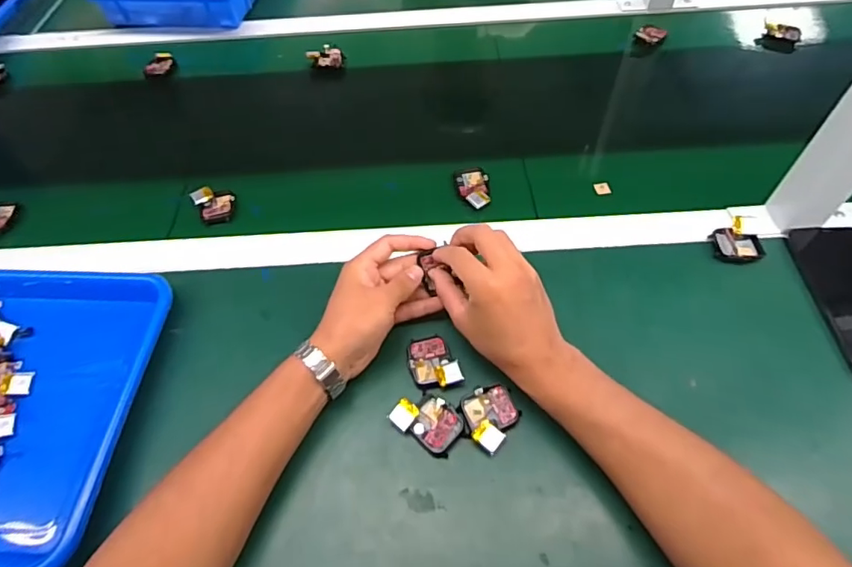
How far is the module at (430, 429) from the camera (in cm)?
44.0
